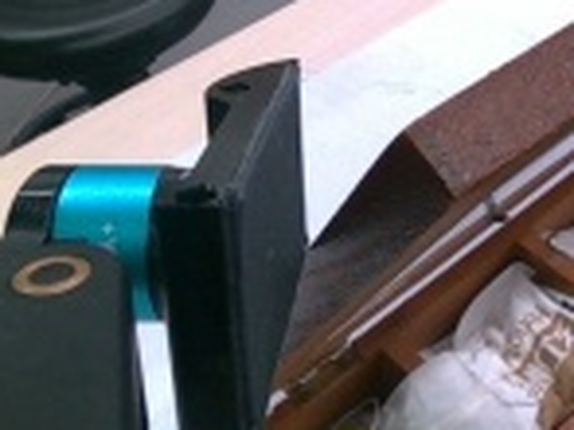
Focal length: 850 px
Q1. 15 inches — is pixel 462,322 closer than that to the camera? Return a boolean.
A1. True

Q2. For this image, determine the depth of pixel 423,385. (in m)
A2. About 0.253 metres.

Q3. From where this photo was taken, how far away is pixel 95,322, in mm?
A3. About 68 millimetres.

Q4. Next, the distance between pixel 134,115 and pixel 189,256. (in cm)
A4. About 38.5 centimetres.

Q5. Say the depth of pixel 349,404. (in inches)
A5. About 10.3 inches.

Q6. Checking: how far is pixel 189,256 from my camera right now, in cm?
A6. About 8.2 centimetres.

